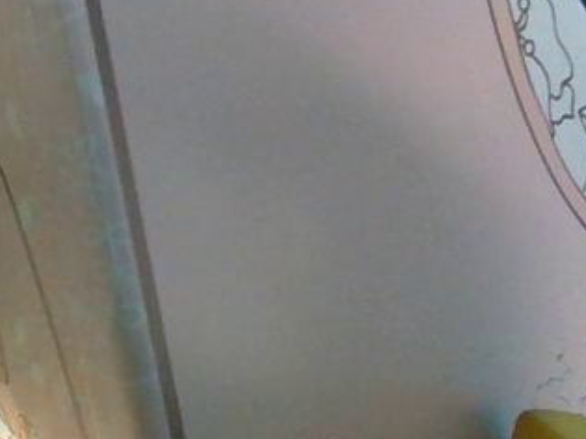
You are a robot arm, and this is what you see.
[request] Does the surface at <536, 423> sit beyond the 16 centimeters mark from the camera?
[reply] no
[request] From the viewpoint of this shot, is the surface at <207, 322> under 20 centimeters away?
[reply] yes
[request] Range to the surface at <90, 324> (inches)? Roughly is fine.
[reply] The depth is 3 inches.
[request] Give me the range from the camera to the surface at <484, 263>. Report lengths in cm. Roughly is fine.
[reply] 10 centimeters from the camera.
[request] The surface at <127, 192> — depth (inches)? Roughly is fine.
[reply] Looks like 3 inches.
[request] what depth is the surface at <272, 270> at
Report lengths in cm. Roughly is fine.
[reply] 8 centimeters.
